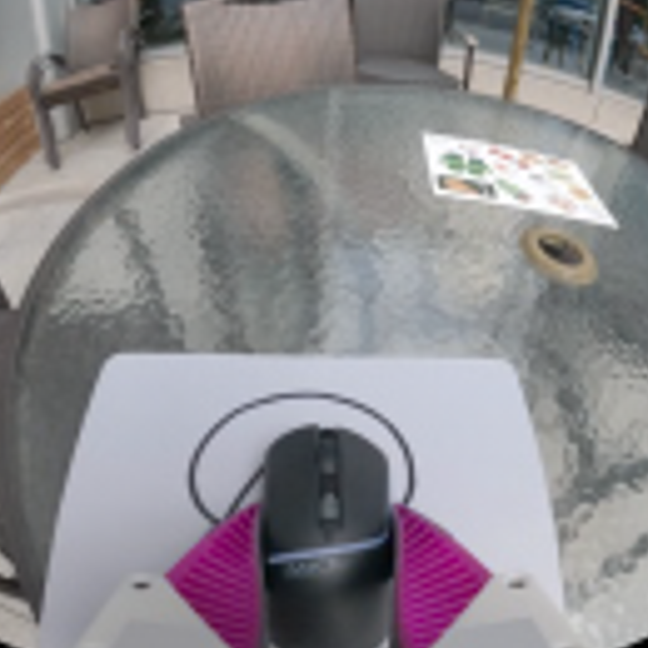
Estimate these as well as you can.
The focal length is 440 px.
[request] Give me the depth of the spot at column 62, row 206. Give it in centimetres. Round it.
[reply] 188
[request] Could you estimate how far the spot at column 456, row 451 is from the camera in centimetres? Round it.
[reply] 23
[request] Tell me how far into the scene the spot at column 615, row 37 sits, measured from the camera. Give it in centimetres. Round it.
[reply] 203
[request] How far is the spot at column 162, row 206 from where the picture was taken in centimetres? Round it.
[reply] 39
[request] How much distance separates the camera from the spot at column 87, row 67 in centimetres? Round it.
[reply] 211
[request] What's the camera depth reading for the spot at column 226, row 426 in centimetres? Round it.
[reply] 23
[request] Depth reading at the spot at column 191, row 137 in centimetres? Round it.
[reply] 49
